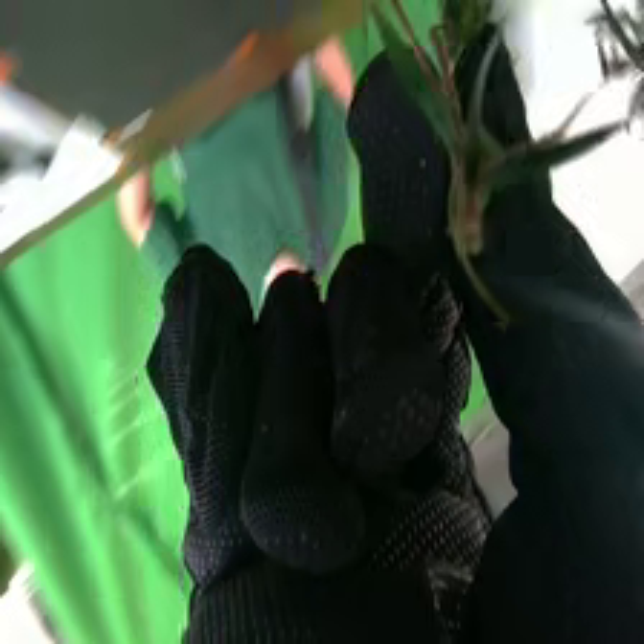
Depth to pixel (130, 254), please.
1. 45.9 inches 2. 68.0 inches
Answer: 1
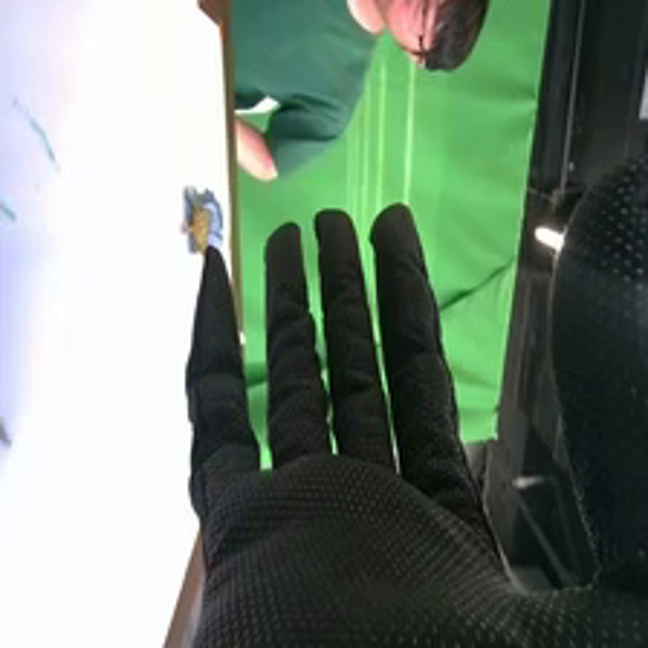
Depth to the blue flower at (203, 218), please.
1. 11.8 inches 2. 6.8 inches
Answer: 1
